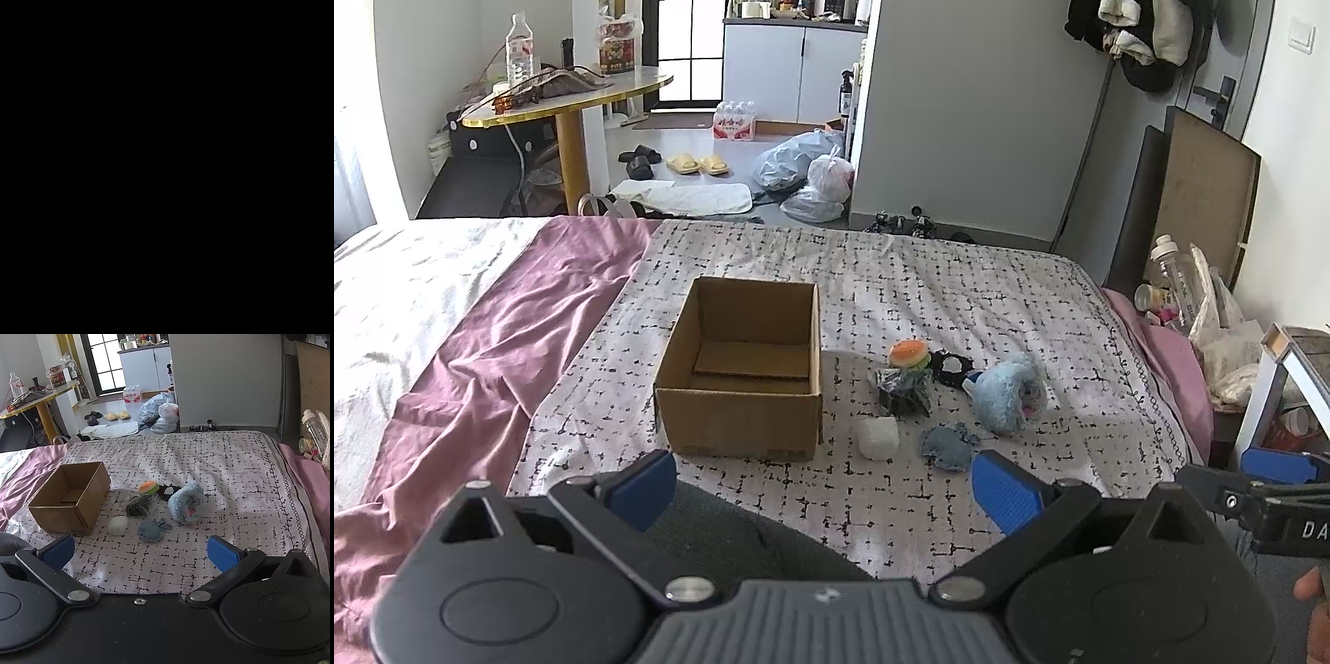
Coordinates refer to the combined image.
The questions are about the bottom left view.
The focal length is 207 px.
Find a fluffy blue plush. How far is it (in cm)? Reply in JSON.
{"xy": [185, 504], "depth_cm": 43.5}
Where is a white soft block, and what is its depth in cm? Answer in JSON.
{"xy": [118, 525], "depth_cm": 46.7}
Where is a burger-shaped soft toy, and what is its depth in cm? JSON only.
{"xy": [148, 487], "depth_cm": 54.8}
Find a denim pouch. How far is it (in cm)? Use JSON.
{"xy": [151, 531], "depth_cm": 45.3}
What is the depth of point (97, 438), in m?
1.985
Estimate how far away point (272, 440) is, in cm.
68.3
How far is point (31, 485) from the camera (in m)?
0.752
